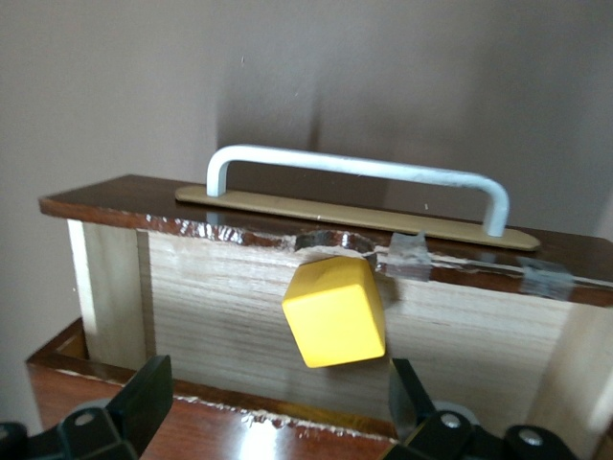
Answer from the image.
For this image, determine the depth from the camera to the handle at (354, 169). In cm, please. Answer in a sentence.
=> The distance between the lens and the handle at (354, 169) is 20.5cm.
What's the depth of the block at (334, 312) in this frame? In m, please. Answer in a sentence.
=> Relative to the camera, the block at (334, 312) sits at a depth of 0.215m.
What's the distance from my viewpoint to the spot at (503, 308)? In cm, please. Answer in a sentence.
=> The z-distance from the camera to the spot at (503, 308) is 24.8cm.
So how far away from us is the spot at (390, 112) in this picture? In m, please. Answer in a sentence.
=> The camera sees the spot at (390, 112) at a depth of 0.333m.
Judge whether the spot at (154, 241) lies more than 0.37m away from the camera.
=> No.
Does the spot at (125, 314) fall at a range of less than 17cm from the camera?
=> No.
